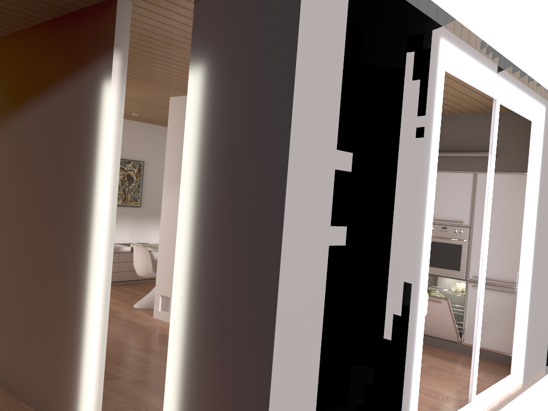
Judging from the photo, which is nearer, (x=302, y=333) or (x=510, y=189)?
(x=302, y=333)

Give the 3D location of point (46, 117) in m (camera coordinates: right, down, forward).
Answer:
(-1.59, -0.61, 3.67)

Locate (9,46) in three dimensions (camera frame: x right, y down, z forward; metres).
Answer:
(-2.07, -1.25, 4.13)

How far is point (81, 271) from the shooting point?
10.7ft

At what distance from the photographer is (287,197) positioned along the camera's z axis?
222 cm

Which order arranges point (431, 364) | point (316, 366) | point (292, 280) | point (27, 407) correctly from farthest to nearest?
point (431, 364) → point (27, 407) → point (316, 366) → point (292, 280)

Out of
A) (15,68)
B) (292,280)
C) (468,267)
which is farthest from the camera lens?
(468,267)

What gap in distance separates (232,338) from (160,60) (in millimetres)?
3036

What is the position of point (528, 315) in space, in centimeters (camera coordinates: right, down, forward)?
(241, 105, 500)

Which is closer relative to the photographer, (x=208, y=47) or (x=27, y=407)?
(x=208, y=47)

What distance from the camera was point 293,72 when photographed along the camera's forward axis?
7.24 ft

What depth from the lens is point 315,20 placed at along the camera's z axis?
2.27 metres

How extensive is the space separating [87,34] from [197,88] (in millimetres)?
1198

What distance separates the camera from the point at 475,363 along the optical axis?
164 inches

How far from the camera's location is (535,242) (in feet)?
16.5

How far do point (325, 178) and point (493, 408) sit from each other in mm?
3148

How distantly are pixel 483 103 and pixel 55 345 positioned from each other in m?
4.49

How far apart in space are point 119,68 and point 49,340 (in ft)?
6.06

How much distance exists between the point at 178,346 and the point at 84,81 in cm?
181

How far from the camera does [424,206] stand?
3.19 meters

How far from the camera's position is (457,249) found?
5984mm

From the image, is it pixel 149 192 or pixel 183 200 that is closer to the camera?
pixel 183 200

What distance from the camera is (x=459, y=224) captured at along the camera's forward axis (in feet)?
19.6
